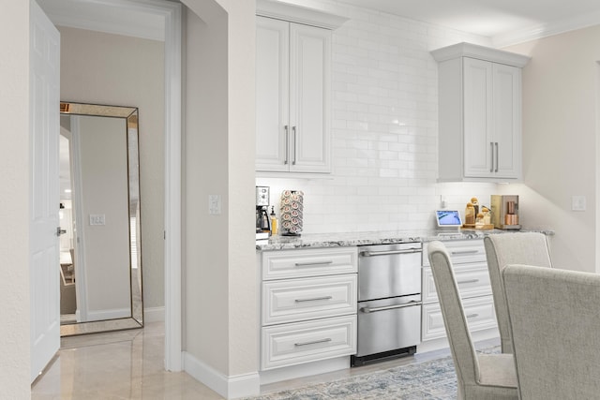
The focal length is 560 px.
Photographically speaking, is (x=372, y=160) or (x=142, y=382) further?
(x=372, y=160)

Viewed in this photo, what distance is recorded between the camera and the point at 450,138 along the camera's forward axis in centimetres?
499

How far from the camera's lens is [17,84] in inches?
94.3

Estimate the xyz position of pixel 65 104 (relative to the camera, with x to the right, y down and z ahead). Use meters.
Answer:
(-2.07, -0.84, 4.97)

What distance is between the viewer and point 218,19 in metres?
3.38

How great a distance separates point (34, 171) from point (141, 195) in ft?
6.15

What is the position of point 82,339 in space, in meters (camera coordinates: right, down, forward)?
(-1.82, 1.17, 4.73)

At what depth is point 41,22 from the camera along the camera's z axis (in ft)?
12.0

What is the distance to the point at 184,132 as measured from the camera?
3.85 m

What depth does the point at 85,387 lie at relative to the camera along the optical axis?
3502mm

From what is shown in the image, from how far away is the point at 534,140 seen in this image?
204 inches

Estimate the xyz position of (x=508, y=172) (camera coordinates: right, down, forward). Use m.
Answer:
(1.92, -0.25, 5.19)

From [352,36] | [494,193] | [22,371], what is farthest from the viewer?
[494,193]

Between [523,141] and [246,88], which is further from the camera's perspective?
[523,141]

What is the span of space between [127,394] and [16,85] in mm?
1920

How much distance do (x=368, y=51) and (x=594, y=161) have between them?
212 cm

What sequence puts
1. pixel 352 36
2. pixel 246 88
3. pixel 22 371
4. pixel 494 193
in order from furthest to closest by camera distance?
1. pixel 494 193
2. pixel 352 36
3. pixel 246 88
4. pixel 22 371

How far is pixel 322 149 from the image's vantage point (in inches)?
161

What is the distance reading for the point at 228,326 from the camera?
329cm

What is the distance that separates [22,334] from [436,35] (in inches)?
165

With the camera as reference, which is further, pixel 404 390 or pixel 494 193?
pixel 494 193

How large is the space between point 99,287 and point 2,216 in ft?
9.86

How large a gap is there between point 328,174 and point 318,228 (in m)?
0.51
